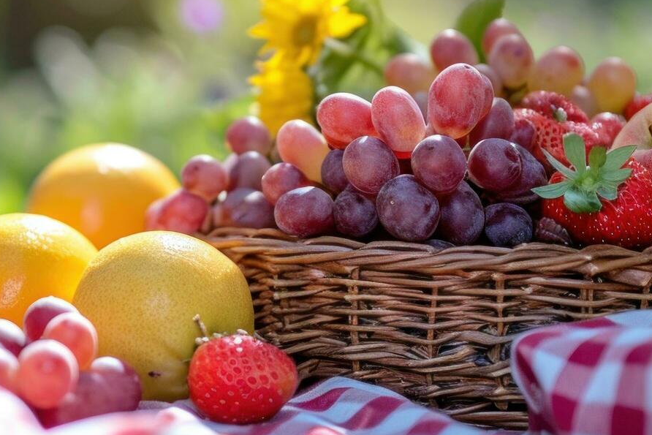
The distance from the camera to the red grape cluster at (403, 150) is 62.4 centimeters.
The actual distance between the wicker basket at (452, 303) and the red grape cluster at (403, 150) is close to 7.4 centimeters.
